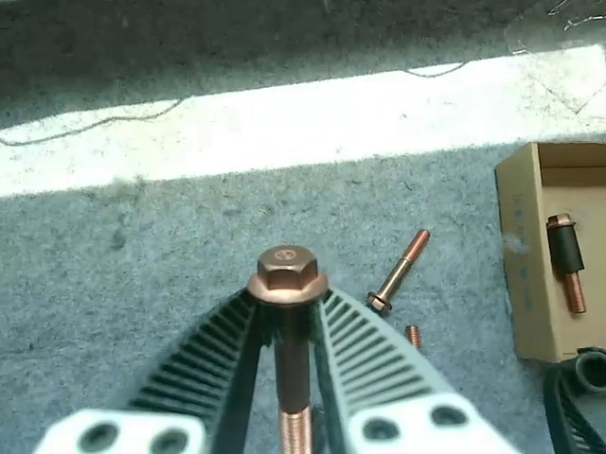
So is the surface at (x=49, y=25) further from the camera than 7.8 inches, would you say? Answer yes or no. Yes.
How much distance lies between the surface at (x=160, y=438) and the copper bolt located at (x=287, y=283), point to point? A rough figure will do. 2 inches.
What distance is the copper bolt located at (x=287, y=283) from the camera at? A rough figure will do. 5 inches.
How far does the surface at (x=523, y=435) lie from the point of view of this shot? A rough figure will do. 12 inches.
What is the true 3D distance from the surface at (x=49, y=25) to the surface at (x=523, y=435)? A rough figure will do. 20 inches.
